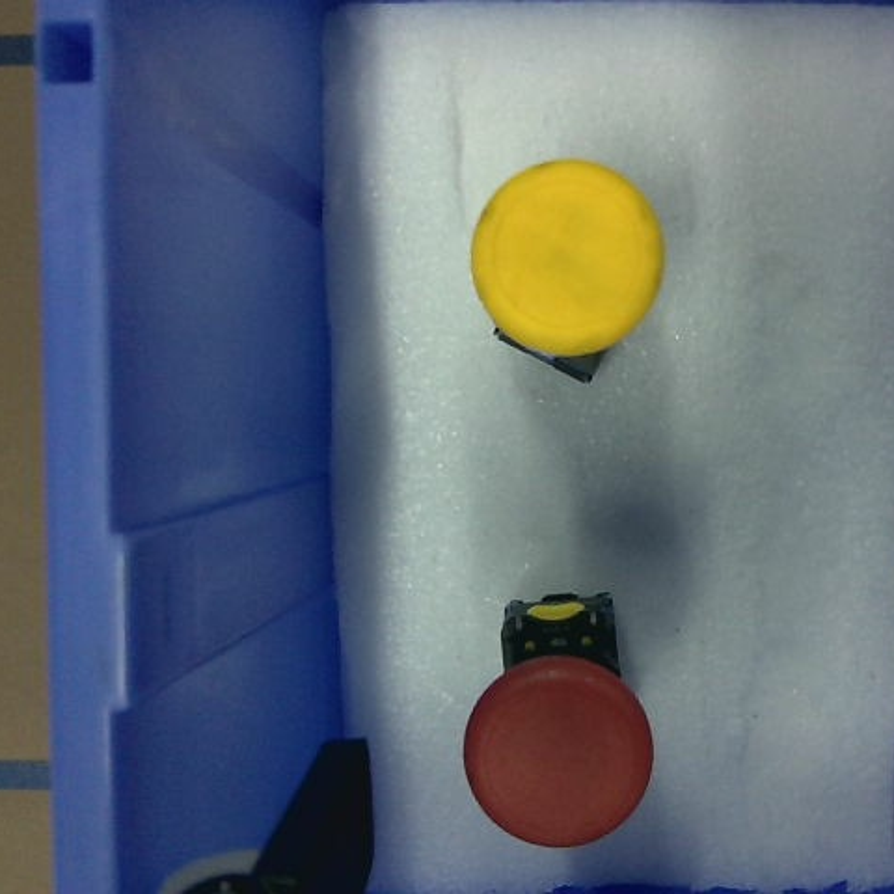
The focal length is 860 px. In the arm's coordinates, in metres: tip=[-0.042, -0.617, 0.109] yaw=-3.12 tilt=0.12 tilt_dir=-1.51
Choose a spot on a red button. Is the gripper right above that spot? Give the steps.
Red button: pixel (559, 751)
Where the gripper would land: (623, 736)
Gap right in the picture ~ -0.013 m
Gap up in the picture ~ -0.003 m
Picture right, in the arm's axes = (cos(yaw), sin(yaw)) = (cos(-3.12), sin(-3.12)) = (-1.000, -0.022)
Picture up, in the arm's axes = (-sin(yaw), cos(yaw)) = (0.022, -1.000)
Move = gap right * picture right + gap up * picture up = -0.013 * (-1.000, -0.022) + (-0.003) * (0.022, -1.000) = (0.013, 0.003) m
Target = tip + move = (-0.042, -0.617) + (0.013, 0.003) = (-0.029, -0.614) m
Length of the move = sqrt(0.013**2 + 0.003**2) = 0.013 m
Lined up (within 0.02 m)? 0.013 < 0.02, so yes
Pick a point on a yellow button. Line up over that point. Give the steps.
Yellow button: pixel (568, 252)
Where the gripper would land: (623, 736)
Gap right in the picture ~ -0.009 m
Gap up in the picture ~ 0.096 m
Picture right, in the arm's axes = (cos(yaw), sin(yaw)) = (cos(-3.12), sin(-3.12)) = (-1.000, -0.022)
Picture up, in the arm's axes = (-sin(yaw), cos(yaw)) = (0.022, -1.000)
Move = gap right * picture right + gap up * picture up = -0.009 * (-1.000, -0.022) + 0.096 * (0.022, -1.000) = (0.011, -0.096) m
Target = tip + move = (-0.042, -0.617) + (0.011, -0.096) = (-0.031, -0.713) m
Length of the move = sqrt(0.011**2 + (-0.096)**2) = 0.097 m
Lined up before moving (within 0.02 m)? 0.097 >= 0.02, so no
